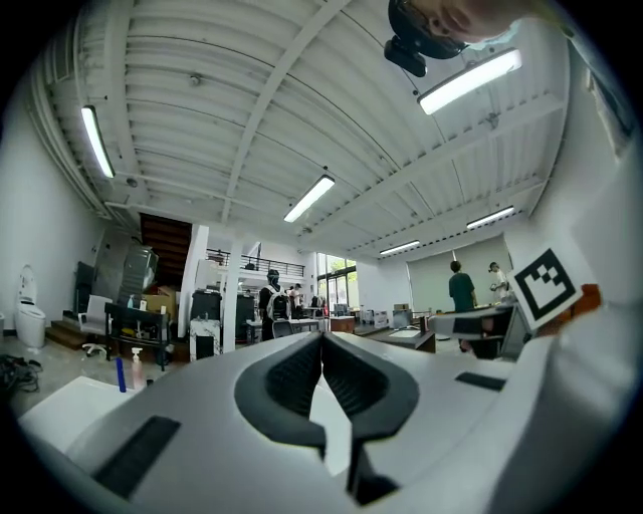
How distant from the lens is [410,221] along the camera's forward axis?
10.864ft

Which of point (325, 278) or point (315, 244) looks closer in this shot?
point (315, 244)

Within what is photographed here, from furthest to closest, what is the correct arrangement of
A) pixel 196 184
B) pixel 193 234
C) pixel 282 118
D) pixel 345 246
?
pixel 345 246
pixel 193 234
pixel 196 184
pixel 282 118

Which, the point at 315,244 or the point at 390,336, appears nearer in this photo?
the point at 390,336

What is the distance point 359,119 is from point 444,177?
1760 mm

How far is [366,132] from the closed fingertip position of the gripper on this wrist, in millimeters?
2049

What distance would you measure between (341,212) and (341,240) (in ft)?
5.275

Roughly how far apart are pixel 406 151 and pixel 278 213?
8.144 feet

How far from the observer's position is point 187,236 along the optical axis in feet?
9.624

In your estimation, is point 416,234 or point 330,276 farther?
point 330,276

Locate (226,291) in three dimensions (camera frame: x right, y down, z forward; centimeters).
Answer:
(-180.6, 69.3, 262.1)

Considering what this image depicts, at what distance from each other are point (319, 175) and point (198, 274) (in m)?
3.942

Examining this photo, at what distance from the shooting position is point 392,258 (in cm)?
525.4

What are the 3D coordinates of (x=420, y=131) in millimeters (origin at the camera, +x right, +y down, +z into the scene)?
(1190, -1486, 1288)

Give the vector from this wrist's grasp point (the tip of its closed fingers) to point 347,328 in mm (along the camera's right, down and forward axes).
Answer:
(746, 1980, 3829)

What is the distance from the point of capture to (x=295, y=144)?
5.187ft

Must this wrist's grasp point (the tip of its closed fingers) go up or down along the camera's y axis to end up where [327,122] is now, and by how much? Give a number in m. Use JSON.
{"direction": "up", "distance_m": 1.506}

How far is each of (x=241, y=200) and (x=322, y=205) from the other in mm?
1475

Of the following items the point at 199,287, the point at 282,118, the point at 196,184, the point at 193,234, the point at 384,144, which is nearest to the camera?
the point at 282,118

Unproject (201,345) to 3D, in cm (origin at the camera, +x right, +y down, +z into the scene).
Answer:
(-181.8, 138.4, 176.5)

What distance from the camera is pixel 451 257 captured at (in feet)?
13.136

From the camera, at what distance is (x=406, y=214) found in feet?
9.967

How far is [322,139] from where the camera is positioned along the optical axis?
5.005 ft

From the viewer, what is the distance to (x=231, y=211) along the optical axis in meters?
2.818

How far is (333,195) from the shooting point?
2528 mm

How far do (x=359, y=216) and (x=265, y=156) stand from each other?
2186mm

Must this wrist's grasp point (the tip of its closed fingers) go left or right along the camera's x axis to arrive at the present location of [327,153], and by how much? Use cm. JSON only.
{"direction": "right", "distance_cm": 8.2}
